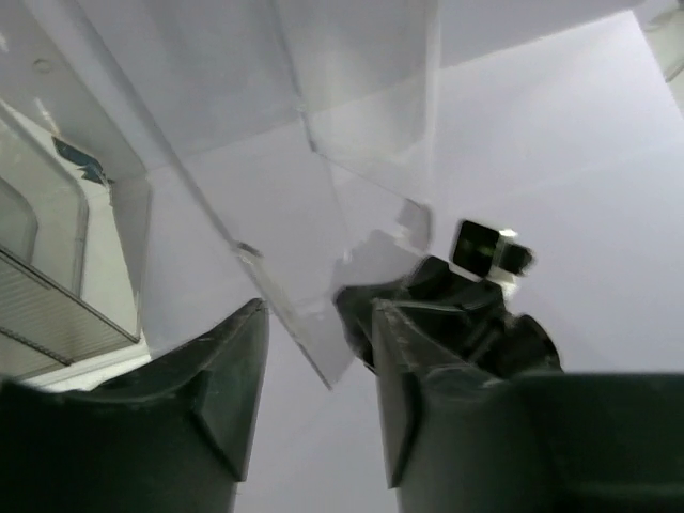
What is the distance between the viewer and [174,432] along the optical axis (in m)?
0.07

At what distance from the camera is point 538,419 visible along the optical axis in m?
0.04

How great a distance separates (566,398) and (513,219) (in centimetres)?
71.9

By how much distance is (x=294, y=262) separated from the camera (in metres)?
0.70

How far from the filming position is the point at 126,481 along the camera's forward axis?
0.06 meters

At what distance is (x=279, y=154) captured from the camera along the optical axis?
74.1cm

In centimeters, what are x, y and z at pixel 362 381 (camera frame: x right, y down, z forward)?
(4.7, 19.5, 68.1)

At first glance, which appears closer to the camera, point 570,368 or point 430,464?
point 430,464

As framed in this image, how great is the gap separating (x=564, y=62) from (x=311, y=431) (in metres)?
0.79

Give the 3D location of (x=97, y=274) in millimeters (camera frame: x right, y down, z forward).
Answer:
(-194, 11, 343)

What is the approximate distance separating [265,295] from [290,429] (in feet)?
0.72

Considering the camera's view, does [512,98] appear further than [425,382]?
Yes

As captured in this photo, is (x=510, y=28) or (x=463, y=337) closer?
(x=463, y=337)

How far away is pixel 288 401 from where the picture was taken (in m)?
0.68

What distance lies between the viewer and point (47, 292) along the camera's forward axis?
0.24m

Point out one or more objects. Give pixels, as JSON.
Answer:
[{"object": "clear lid", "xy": [321, 342]}]

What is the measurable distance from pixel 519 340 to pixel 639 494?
350 millimetres

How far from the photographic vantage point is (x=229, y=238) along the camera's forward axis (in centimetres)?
71.7
